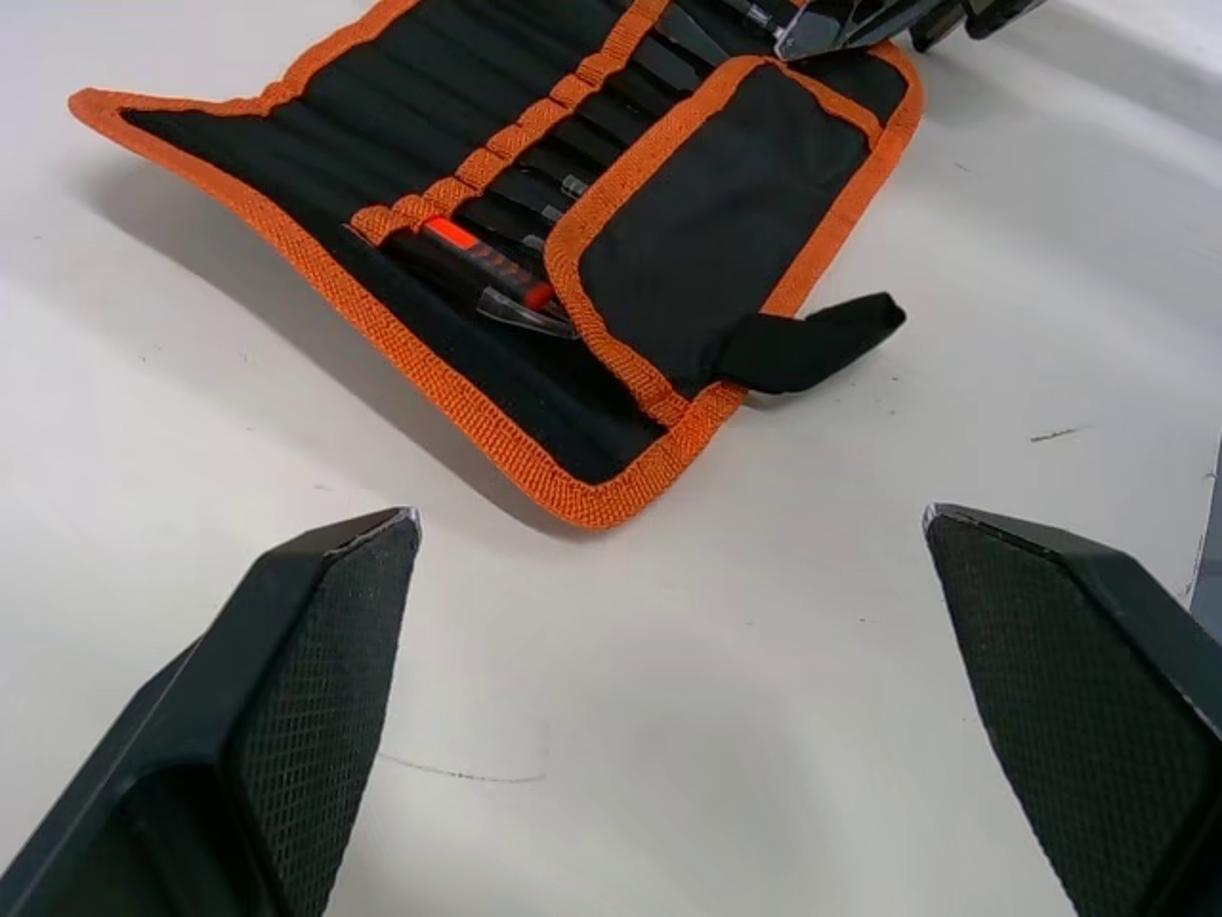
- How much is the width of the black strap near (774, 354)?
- 16 millimeters
